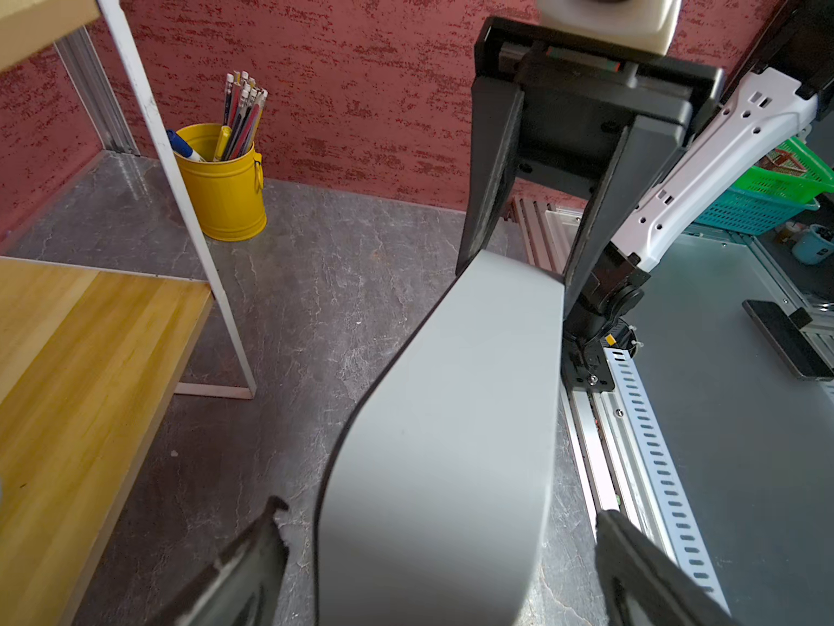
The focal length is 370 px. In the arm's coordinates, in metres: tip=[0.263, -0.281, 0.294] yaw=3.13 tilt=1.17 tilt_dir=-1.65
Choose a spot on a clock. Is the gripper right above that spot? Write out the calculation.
Clock: at (446, 450)
Spot straight below the gripper: (438, 529)
Error right in the image ≈ -0.005 m, after correcting for the viewing angle (in raw pixels, the point is right of the landing spot)
Error up in the image ≈ 0.005 m
Image right, in the arm's axes = (cos(yaw), sin(yaw)) = (cos(3.13), sin(3.13)) = (-1.000, 0.012)
Image up, in the arm's axes = (-sin(yaw), cos(yaw)) = (-0.012, -1.000)
Move = error right * image right + error up * image up = -0.005 * (-1.000, 0.012) + 0.005 * (-0.012, -1.000) = (0.005, -0.005) m
Goal = tip + move = (0.263, -0.281) + (0.005, -0.005) = (0.268, -0.286) m
Length of the move = sqrt(0.005^2 + (-0.005)^2) = 0.007 m
Lined up (within 0.02 m)? 0.007 < 0.02, so yes
